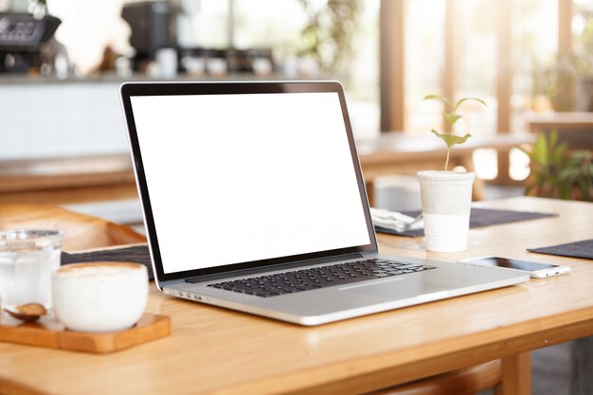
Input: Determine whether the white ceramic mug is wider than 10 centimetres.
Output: No.
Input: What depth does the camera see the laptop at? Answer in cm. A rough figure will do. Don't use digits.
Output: One hundred fifty-two centimetres.
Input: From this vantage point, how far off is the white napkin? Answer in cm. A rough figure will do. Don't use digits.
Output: One hundred eighty-six centimetres.
